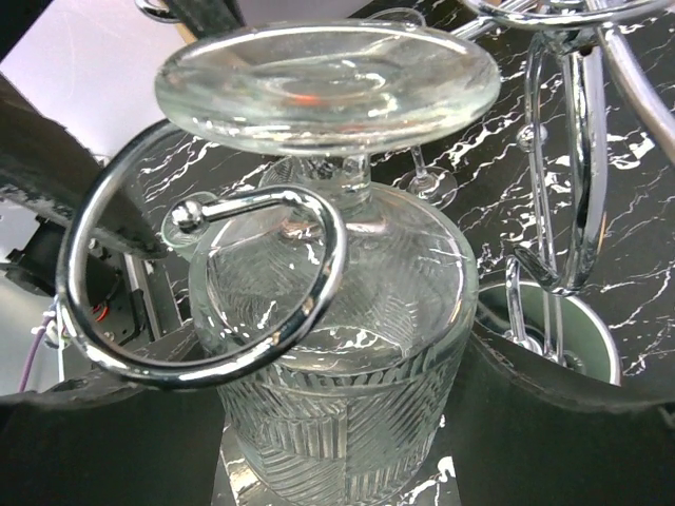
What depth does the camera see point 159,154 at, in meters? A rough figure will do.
0.70 meters
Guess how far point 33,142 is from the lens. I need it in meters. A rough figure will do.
0.10 meters
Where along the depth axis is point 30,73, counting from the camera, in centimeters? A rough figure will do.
61 centimeters
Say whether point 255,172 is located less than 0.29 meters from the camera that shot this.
Nope
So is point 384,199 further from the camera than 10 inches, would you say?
Nope
